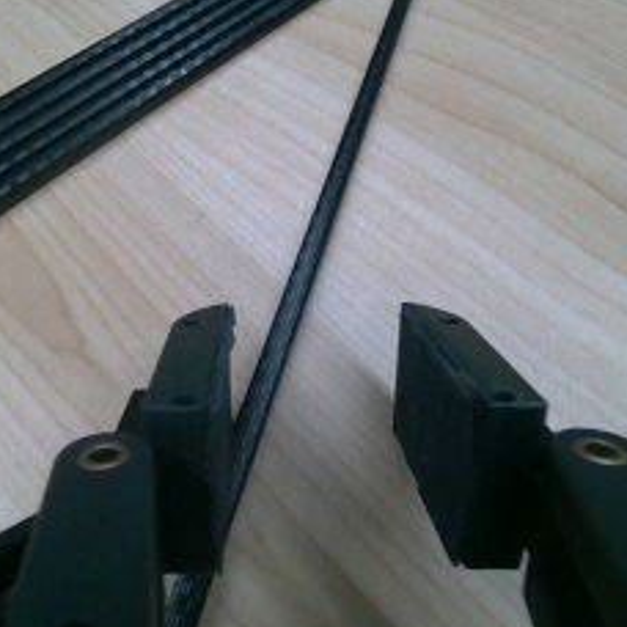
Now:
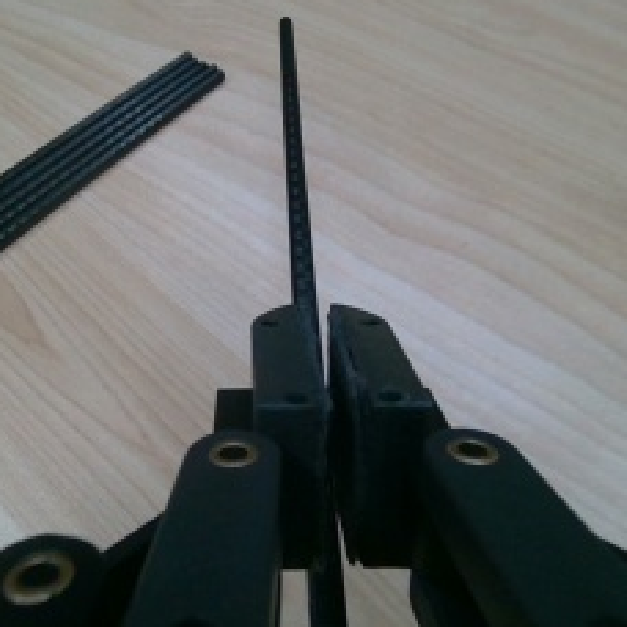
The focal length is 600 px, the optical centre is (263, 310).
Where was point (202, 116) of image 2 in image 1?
[326, 22]
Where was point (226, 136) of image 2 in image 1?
[365, 52]
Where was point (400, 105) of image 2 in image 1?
[620, 28]
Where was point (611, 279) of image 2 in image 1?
out of view
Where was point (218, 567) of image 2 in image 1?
on the gripper
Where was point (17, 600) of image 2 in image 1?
on the gripper
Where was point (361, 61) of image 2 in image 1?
out of view
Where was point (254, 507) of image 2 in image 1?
on the gripper
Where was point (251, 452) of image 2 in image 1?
on the gripper
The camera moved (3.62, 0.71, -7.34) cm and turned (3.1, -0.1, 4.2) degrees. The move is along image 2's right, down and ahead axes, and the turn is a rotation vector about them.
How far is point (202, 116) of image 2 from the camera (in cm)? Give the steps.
Same point in image 1: (326, 22)
Lens distortion: small
Without the rotation = (326, 22) rotated by (-3.1, 0.1, -4.2) degrees = (306, 57)
Parallax in x = 306 − 202 = 104 px
Pixels from centre = 306 − 263 = 43 px
Depth = (focal length × move right − pixels from centre × move ahead) / parallax = (600 × 3.62 − 43 × (-7.34)) / 104 = (2172 − (-315.62)) / 104 = 2487.62 / 104 = 23.9 cm
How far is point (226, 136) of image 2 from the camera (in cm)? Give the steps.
Same point in image 1: (365, 52)
Lens distortion: small
Without the rotation = (365, 52) rotated by (-3.1, 0.1, -4.2) degrees = (346, 83)
Parallax in x = 346 − 226 = 120 px
Pixels from centre = 346 − 263 = 83 px
Depth = (focal length × move right − pixels from centre × move ahead) / parallax = (600 × 3.62 − 83 × (-7.34)) / 120 = (2172 − (-609.22)) / 120 = 2781.22 / 120 = 23.2 cm
